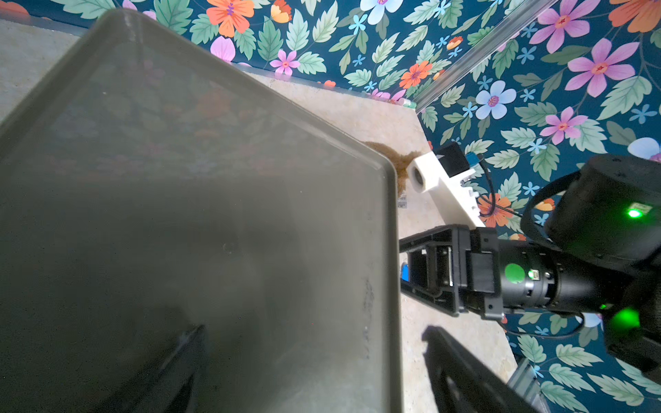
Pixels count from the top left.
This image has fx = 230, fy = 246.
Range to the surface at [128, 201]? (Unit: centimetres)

Around 9.8 cm

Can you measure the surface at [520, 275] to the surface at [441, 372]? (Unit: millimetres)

Around 139 mm

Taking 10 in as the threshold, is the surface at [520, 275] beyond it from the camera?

Nope

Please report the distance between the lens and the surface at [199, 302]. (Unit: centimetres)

Around 10.0 cm

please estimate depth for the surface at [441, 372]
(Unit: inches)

Around 3.3 in

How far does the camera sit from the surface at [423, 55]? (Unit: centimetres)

Around 57.8 cm

